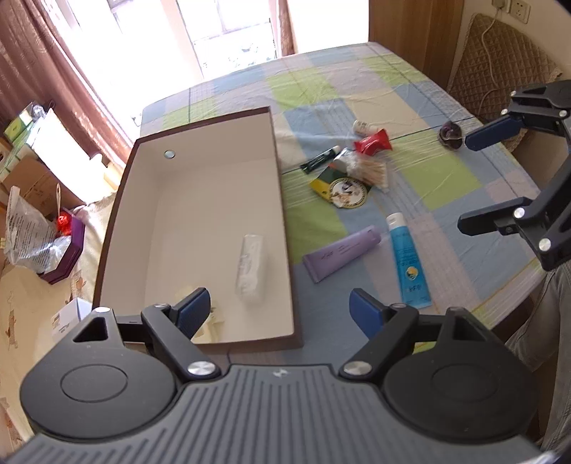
How much distance lies between the round badge located at (344, 191) and the dark round trinket located at (451, 136), point to point? Give it in m. A rough figure will do.
I'd say 0.26 metres.
How much distance lies between the dark green tube located at (319, 160) and the blue tube located at (406, 264), point to point? Give it in m. A rough figure will do.
I'd say 0.24 metres.
How much distance lies between the purple tube located at (340, 253) and the purple case located at (70, 251), point to point? Give it in m. A rough figure will do.
I'd say 0.96 metres.
How much distance lies between the small white bottle located at (363, 127) and the white wrapped tube located at (249, 264), point to point? Give it in m. A rough figure will do.
I'd say 0.35 metres.
